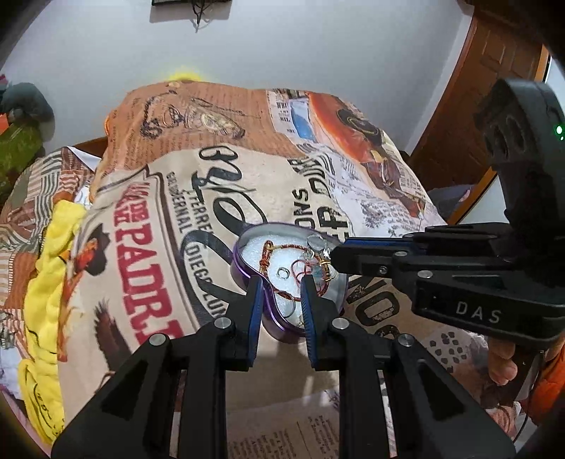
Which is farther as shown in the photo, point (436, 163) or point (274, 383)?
point (436, 163)

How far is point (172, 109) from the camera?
0.343 m

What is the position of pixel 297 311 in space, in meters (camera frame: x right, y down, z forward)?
(0.010, 0.063, 0.154)

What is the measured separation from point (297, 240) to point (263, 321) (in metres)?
0.080

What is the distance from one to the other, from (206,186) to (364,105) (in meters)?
1.634

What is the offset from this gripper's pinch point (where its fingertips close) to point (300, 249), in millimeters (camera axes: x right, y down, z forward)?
(16, -15, 66)

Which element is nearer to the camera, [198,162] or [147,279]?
[147,279]

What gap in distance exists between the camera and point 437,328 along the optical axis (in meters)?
0.155

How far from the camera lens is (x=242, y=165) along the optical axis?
0.282m

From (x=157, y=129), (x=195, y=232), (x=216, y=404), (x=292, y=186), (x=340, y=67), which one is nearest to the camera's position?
(x=216, y=404)

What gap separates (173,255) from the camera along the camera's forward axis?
17.2cm

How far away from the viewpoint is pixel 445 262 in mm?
82

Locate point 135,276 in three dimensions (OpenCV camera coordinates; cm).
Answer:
(-11.5, 3.9, 13.8)

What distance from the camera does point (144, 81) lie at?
2.586ft

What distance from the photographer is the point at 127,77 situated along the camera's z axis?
72.0 cm

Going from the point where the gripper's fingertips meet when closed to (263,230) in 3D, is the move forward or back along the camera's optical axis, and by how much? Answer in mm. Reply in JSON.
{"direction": "forward", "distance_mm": 58}

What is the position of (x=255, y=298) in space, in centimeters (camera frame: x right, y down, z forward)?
(-1.3, 3.4, 10.0)

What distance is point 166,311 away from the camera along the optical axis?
0.443ft

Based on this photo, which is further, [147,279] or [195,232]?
[195,232]

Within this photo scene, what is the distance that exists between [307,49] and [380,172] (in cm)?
102.5

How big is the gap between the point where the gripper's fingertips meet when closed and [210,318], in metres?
0.068

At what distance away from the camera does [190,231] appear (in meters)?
0.187

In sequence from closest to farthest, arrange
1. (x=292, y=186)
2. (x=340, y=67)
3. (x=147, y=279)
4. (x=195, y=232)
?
(x=147, y=279) < (x=195, y=232) < (x=292, y=186) < (x=340, y=67)

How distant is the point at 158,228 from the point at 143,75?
3.883ft

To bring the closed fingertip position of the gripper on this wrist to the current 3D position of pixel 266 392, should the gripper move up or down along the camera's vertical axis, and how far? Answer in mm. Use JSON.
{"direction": "down", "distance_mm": 80}

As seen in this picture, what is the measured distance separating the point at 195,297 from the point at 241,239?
0.199 feet

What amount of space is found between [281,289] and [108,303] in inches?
5.57
